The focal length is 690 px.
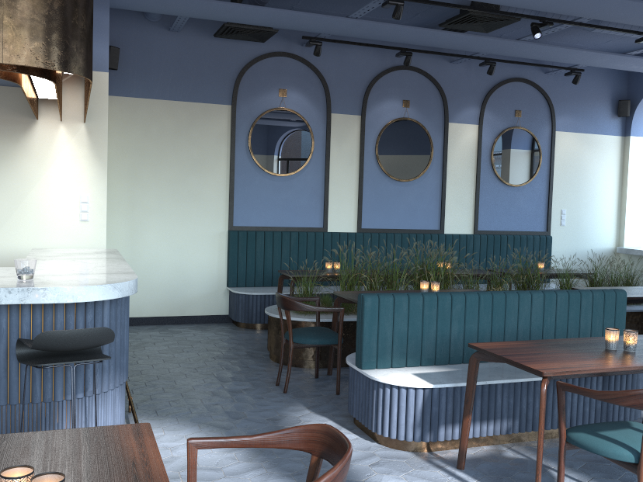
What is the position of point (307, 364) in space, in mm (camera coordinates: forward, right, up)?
(6389, -126, -1145)

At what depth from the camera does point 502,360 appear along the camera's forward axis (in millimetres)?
3934

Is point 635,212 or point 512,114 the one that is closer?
point 512,114

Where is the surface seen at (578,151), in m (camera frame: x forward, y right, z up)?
(10.21, 3.83, 1.33)

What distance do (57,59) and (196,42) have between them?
4.80 m

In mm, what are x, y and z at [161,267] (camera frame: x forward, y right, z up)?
(8258, -1919, -316)

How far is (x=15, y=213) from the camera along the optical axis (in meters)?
6.22

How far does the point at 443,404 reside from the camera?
14.1ft

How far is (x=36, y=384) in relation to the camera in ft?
11.7

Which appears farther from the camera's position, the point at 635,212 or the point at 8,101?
the point at 635,212

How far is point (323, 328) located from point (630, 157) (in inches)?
270

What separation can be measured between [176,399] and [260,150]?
13.2ft

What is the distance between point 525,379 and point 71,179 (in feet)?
14.2

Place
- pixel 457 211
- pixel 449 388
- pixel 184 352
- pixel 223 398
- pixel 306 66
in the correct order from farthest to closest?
pixel 457 211
pixel 306 66
pixel 184 352
pixel 223 398
pixel 449 388

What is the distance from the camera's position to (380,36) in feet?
24.9

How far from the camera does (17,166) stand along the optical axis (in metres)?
6.19

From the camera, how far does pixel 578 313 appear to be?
511 centimetres

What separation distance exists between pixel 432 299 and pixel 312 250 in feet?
13.9

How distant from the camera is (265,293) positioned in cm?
810

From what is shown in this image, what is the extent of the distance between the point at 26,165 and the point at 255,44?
11.1 ft

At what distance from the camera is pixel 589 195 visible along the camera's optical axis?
1032cm

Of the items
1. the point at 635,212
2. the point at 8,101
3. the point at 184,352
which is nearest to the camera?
the point at 8,101

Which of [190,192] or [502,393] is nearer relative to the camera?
[502,393]
